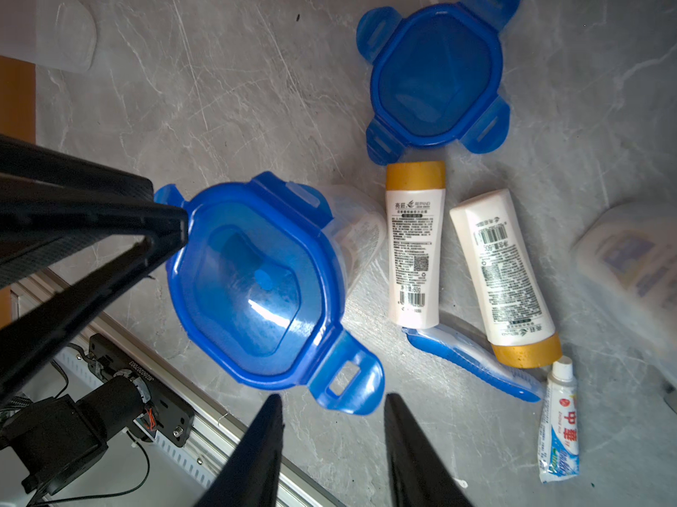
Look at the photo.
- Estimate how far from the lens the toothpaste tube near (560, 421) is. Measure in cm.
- 21.4 centimeters
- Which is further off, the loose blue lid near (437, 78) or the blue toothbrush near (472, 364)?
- the blue toothbrush
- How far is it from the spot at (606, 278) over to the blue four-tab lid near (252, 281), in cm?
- 18.4 centimeters
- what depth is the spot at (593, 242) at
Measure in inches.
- 7.0 inches
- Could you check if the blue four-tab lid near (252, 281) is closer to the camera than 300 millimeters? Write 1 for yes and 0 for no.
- 1
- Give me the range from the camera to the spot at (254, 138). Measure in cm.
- 26.2 centimeters
